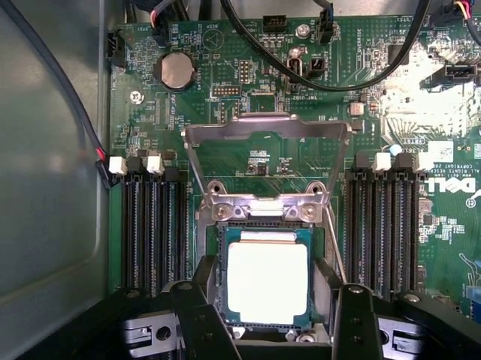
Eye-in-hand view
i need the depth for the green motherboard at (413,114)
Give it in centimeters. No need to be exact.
16
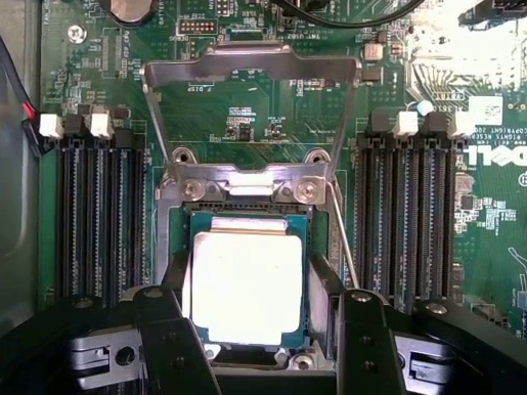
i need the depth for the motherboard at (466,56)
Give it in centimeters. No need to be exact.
16
